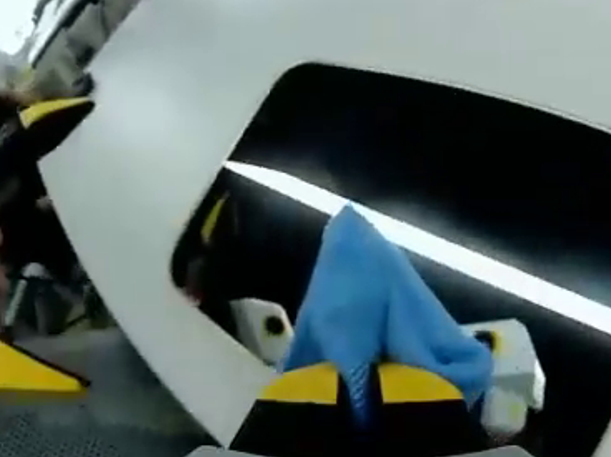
If I'm looking through this camera, how far away is the spot at pixel (x=127, y=160) in cm?
28.0 centimeters.

What distance is the spot at pixel (x=471, y=294) from the camera at in cm?
12.1 centimeters.

Roughly how far is the spot at pixel (x=471, y=294) from the spot at pixel (x=288, y=391) in the actual scene in cm?
7.8 centimeters.

The spot at pixel (x=288, y=391) and the spot at pixel (x=240, y=198): which one is nearer to the camera?
The spot at pixel (x=288, y=391).

How far is the spot at pixel (x=598, y=32) located from the spot at pixel (x=240, y=198) in cm?
23.4 centimeters.

What's the straight distance from the spot at pixel (x=127, y=160) over to the spot at pixel (x=112, y=50) in cm?
33.0 centimeters.

How far from the camera would you say the spot at pixel (x=155, y=268) is in cm?
21.4 centimeters.

